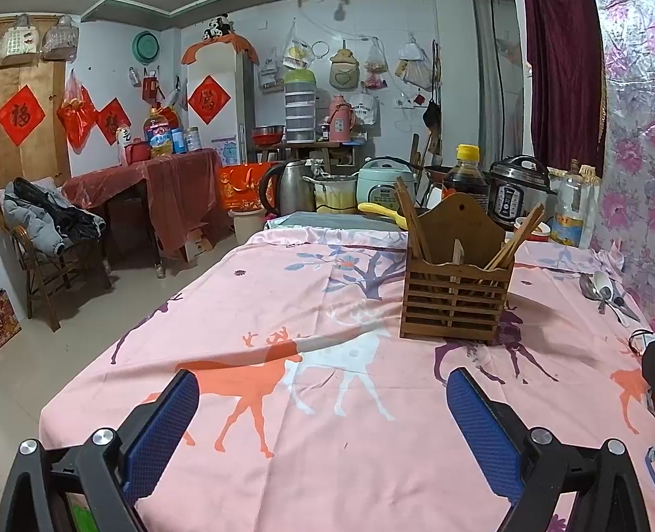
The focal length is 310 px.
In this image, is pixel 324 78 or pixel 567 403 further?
pixel 324 78

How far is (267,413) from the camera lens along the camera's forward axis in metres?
0.298

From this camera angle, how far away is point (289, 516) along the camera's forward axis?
18.7cm

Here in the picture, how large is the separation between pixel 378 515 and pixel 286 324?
0.301 metres

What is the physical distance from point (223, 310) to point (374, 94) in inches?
94.84

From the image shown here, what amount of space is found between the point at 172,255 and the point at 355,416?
185.9 centimetres

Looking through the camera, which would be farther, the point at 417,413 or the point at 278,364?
the point at 278,364

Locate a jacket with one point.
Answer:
(46,224)

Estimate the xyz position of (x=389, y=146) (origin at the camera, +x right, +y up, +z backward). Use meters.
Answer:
(0.524, 1.020, -2.437)

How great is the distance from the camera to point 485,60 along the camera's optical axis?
1.781 m

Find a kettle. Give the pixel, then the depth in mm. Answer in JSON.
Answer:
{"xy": [294, 188], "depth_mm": 1123}

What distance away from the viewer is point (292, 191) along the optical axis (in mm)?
1126

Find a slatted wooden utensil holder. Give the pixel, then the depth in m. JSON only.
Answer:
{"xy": [453, 295], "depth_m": 0.381}

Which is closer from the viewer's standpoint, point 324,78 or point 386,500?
point 386,500

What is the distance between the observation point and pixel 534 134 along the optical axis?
3.157 feet

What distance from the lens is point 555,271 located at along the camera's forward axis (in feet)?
1.952

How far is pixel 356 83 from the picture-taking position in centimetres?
223.4

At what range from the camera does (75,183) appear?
57.58 inches

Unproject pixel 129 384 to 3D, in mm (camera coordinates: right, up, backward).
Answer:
(-253, -147, -311)

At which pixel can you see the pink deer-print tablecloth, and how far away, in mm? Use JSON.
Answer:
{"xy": [322, 445], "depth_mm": 260}

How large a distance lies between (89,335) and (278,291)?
1.362m
